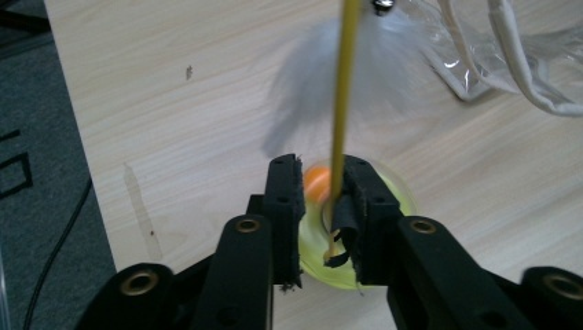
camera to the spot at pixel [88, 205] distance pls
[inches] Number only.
35

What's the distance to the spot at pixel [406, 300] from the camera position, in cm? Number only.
7

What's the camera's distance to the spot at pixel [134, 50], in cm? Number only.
29

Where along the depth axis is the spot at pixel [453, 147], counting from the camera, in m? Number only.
0.26

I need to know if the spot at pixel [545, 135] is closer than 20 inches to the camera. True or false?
true

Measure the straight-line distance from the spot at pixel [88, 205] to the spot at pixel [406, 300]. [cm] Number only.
103

